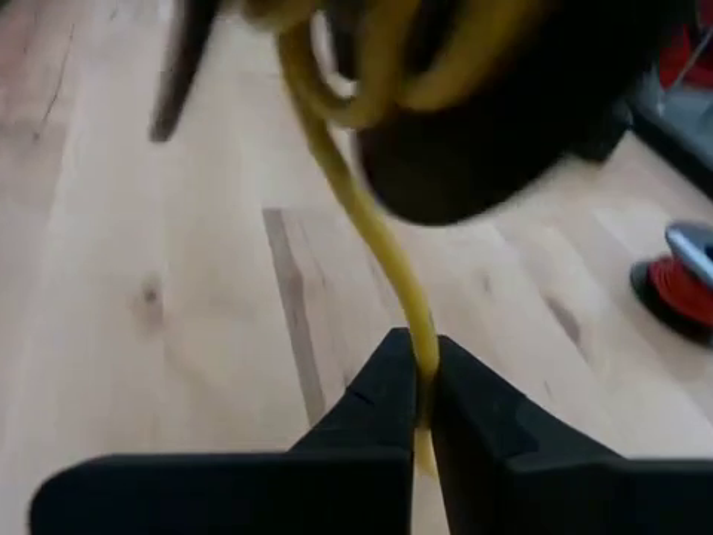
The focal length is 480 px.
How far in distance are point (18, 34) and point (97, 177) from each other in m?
0.158

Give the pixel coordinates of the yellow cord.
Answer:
[412,318]

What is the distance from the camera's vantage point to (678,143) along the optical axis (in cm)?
39.9

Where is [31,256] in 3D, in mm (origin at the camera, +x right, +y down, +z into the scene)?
(-126, -4, 192)

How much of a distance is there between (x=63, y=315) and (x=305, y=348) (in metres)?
0.087

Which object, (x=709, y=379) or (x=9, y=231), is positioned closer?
(x=9, y=231)

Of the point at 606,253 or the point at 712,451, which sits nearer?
the point at 712,451

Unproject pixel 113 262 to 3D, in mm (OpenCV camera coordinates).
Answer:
(-98, -2, 198)

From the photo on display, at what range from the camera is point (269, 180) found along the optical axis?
261 mm

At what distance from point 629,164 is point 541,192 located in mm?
127

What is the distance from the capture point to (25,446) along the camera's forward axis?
0.470ft

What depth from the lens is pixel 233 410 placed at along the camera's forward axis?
0.164 meters

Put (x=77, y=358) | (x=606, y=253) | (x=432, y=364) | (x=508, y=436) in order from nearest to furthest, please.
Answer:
(x=508, y=436), (x=432, y=364), (x=77, y=358), (x=606, y=253)

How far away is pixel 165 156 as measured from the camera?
25.5 cm

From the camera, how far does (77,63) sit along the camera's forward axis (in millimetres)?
302

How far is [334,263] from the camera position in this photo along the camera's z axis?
22.5 cm

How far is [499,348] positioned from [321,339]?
7.9 cm

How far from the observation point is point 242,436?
15.8 cm
